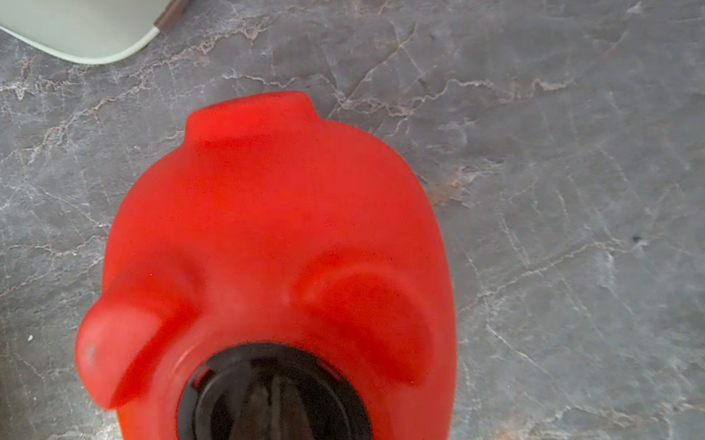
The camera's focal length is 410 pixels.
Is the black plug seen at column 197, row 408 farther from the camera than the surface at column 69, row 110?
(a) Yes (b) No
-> b
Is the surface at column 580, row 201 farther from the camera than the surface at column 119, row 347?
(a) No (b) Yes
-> b
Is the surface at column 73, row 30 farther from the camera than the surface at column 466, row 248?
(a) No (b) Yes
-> a
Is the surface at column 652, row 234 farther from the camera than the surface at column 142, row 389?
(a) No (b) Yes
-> b
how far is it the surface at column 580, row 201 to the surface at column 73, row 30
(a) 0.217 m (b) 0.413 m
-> a
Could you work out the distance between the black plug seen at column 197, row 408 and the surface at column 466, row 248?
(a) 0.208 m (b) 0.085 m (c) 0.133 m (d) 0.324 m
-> c
